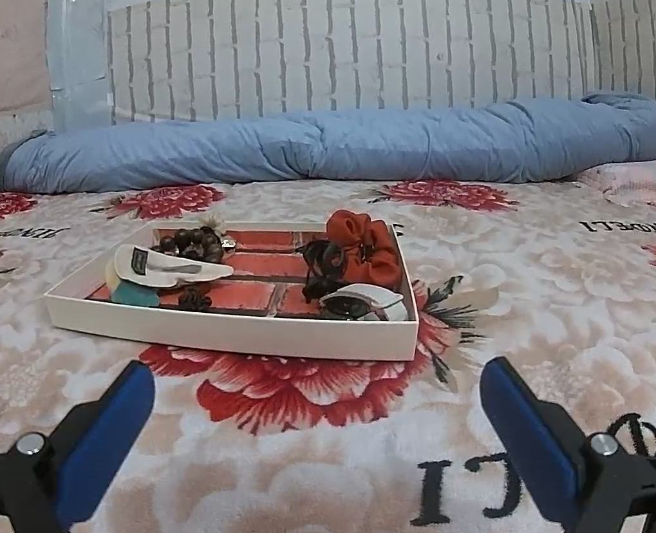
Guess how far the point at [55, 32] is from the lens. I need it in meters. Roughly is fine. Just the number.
1.03
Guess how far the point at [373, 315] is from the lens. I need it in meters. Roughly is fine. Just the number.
0.33
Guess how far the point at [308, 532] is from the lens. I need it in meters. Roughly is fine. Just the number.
0.16
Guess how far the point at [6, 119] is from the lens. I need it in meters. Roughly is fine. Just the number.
0.89
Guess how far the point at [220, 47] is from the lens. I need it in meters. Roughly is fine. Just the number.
1.16
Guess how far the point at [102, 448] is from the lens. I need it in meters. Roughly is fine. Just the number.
0.07
